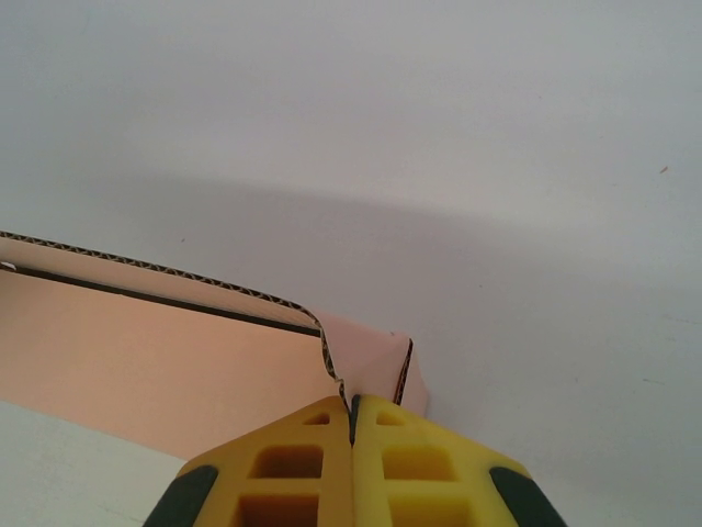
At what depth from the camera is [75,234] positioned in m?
0.298

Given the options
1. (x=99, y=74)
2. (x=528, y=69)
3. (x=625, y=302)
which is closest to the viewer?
(x=625, y=302)

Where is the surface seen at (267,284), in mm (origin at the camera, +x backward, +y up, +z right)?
(-250, -13, -50)

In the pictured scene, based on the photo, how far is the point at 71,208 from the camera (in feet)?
1.018

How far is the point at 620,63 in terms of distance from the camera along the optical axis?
0.900ft

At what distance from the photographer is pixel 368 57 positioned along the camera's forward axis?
322 millimetres

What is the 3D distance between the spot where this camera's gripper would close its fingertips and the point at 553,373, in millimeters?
142

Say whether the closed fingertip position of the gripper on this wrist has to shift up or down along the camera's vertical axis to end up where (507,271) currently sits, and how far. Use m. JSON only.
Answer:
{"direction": "up", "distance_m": 0.031}

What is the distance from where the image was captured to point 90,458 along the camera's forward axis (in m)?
0.223

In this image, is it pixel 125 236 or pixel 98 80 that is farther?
pixel 98 80

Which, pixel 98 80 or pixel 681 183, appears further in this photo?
pixel 98 80

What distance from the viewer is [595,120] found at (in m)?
0.259

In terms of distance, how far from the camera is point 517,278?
0.223 meters

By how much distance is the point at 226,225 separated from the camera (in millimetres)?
275

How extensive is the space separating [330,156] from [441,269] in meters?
0.110

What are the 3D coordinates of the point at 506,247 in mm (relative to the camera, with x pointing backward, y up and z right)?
(-232, 8, 83)

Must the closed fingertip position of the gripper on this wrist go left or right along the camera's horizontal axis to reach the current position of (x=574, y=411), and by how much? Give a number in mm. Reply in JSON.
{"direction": "right", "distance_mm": 98}

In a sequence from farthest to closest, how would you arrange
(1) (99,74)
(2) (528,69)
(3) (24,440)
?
(1) (99,74) > (2) (528,69) > (3) (24,440)

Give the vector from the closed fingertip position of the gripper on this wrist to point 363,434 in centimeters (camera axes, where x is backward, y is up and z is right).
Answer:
(1.9, 0.6, 0.1)

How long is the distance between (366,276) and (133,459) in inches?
6.07

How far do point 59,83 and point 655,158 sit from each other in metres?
0.473

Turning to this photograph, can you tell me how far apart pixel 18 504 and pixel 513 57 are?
396 millimetres

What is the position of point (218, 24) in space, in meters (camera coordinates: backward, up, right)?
(-0.379, 0.213, -0.120)

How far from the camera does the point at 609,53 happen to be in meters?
0.280

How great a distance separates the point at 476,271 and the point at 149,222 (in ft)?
0.706

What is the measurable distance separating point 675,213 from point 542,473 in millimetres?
151

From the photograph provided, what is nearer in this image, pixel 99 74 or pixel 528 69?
pixel 528 69
